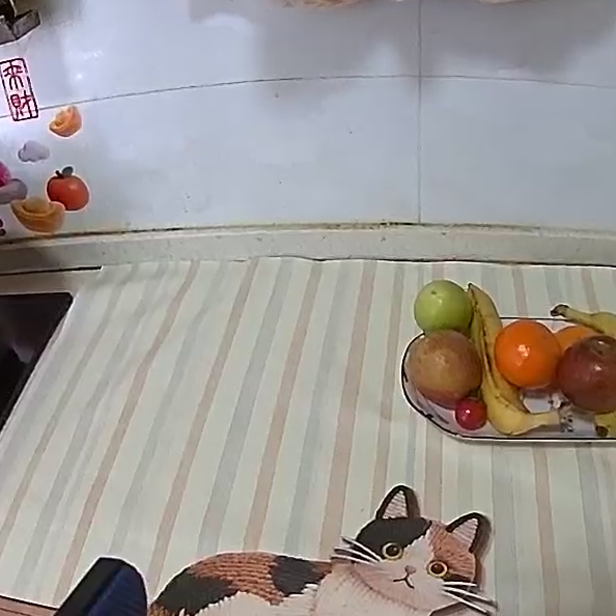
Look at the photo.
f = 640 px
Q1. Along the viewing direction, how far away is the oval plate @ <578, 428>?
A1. 56.3 cm.

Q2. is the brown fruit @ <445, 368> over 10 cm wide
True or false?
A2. False.

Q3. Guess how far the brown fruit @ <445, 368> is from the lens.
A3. 55.5 cm or so.

